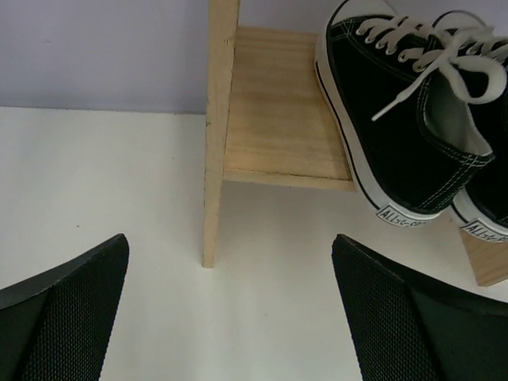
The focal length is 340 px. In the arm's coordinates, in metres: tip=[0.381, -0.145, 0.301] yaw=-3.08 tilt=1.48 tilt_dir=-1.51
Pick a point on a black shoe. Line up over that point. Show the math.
Black shoe: at (389, 119)
Where the gripper would land: (208, 361)
Offset right in the picture ≈ 0.115 m
Offset up in the picture ≈ 0.117 m
Picture right, in the arm's axes = (cos(yaw), sin(yaw)) = (cos(-3.08), sin(-3.08)) = (-0.998, -0.062)
Picture up, in the arm's axes = (-sin(yaw), cos(yaw)) = (0.062, -0.998)
Move = offset right · picture right + offset up · picture up = 0.115 · (-0.998, -0.062) + 0.117 · (0.062, -0.998) = (-0.108, -0.124) m
Target = tip + move = (0.381, -0.145) + (-0.108, -0.124) = (0.273, -0.269) m
Distance to move = √((-0.108)² + (-0.124)²) = 0.164 m
Lined up to begin with (within 0.02 m)? 0.164 ≥ 0.02, so no
